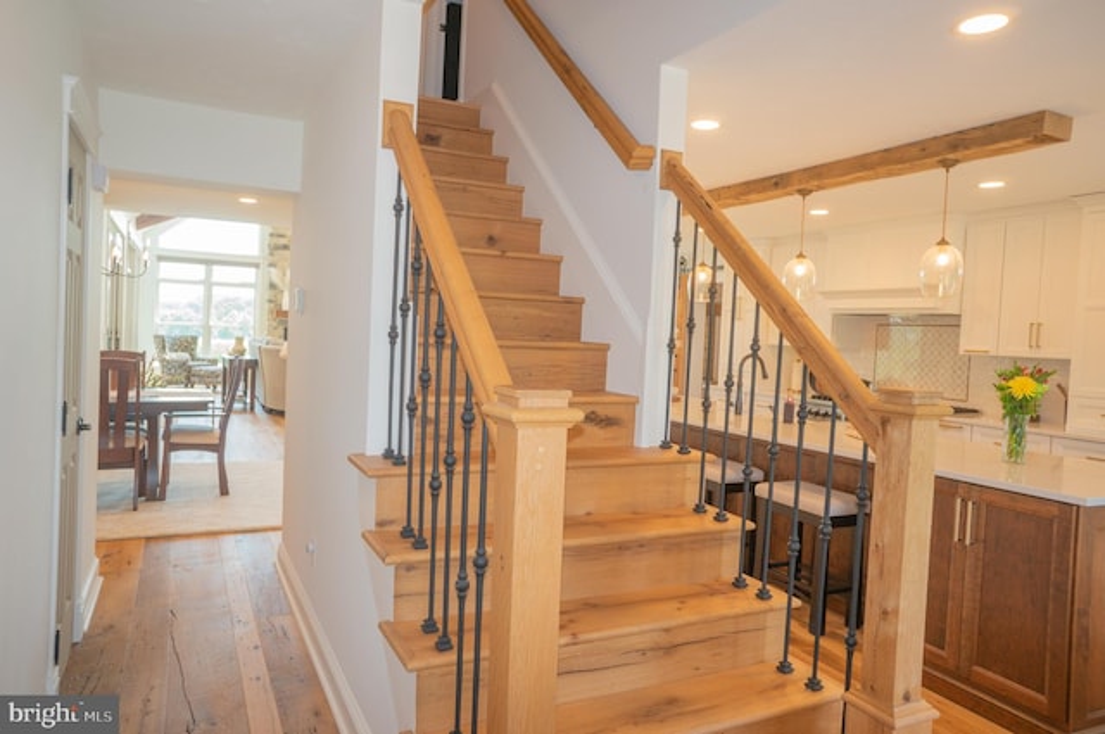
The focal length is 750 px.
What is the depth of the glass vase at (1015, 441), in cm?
326.6
